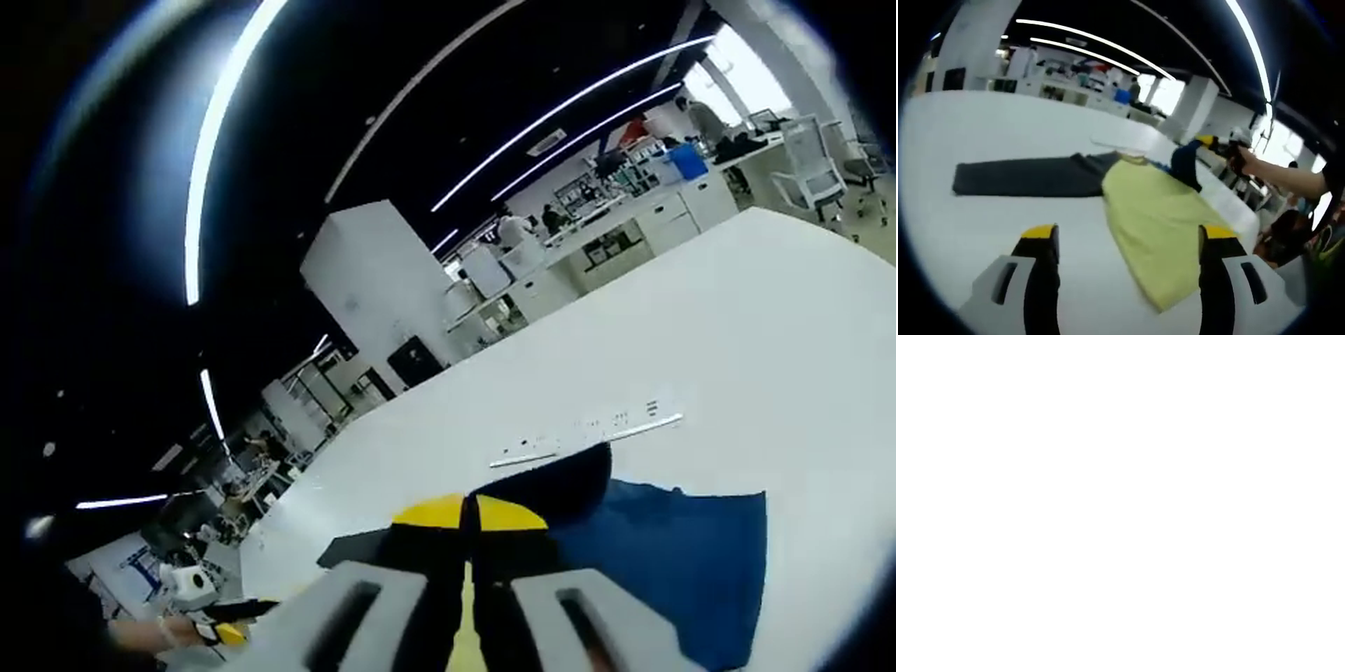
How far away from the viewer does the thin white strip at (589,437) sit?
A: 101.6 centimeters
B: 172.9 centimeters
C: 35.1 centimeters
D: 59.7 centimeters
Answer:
C
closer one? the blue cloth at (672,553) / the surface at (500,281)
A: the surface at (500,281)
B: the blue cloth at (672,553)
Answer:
B
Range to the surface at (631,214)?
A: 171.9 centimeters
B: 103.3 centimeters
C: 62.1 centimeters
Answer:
A
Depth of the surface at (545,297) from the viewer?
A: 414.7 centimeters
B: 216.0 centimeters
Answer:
B
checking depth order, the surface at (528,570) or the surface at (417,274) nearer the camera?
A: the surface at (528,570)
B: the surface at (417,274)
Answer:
A
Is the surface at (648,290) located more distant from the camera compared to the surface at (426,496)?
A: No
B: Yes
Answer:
B
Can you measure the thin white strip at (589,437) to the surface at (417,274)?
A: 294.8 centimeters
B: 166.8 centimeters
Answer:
A
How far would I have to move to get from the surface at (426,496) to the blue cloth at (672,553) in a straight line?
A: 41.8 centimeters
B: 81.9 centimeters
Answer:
A
